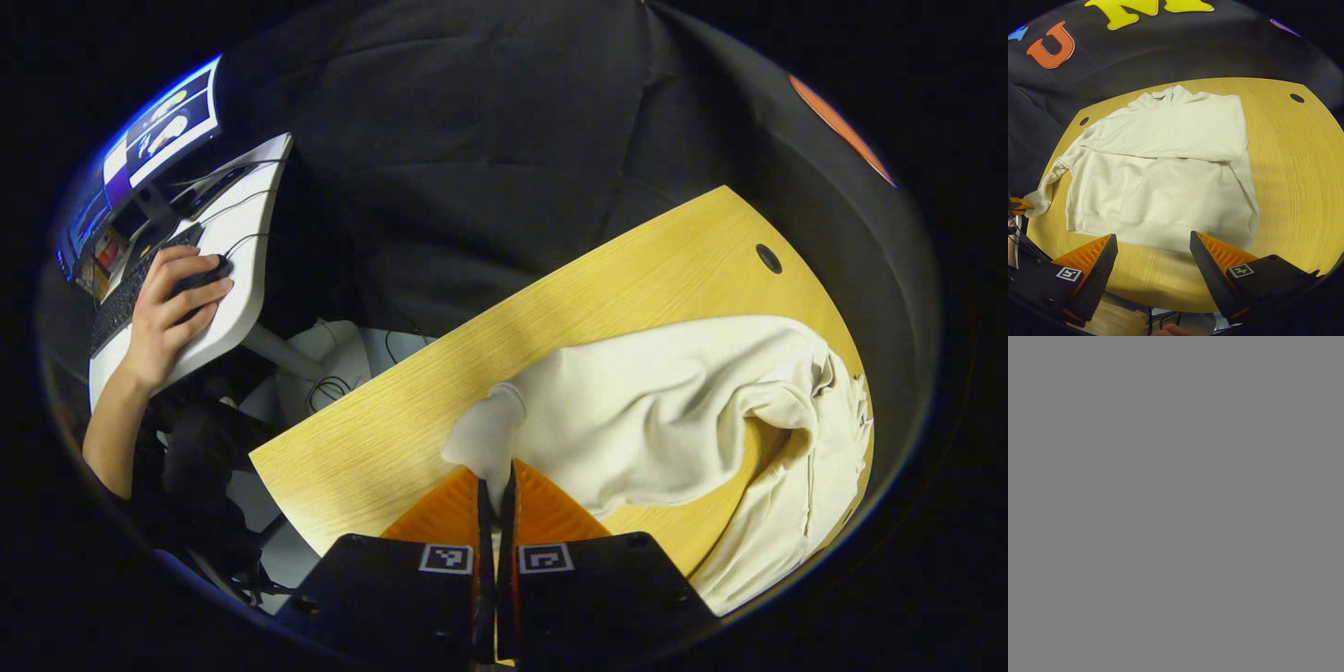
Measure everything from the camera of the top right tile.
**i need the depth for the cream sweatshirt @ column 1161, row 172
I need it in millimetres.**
290 mm

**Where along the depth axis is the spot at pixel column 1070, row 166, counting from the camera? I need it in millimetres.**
379 mm

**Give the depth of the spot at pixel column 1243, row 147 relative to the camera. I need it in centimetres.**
27.5 cm

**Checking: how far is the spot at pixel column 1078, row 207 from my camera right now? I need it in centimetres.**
31.5 cm

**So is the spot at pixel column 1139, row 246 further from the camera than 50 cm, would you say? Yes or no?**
No

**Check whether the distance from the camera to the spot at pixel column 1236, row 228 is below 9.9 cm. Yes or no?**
No

